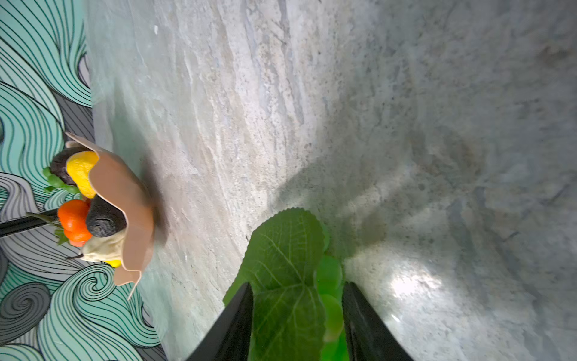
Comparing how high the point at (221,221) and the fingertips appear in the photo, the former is higher.
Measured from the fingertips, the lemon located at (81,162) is 34 centimetres away.
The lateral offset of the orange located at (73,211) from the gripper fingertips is 30 centimetres left.
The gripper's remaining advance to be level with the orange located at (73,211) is 17 centimetres.
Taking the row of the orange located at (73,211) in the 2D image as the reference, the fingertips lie below it.
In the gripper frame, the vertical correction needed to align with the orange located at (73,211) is 7 centimetres down.
